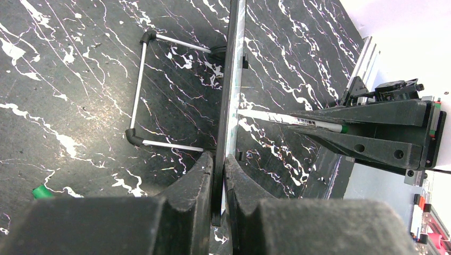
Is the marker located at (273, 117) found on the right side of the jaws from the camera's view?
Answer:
Yes.
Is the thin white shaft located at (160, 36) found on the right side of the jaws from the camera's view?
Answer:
No.
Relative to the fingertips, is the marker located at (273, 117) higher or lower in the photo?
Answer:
Higher.
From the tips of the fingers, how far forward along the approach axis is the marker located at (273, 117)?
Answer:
98 millimetres.
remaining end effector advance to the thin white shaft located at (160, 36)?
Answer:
230 millimetres.
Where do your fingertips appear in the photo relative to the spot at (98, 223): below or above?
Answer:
Above.
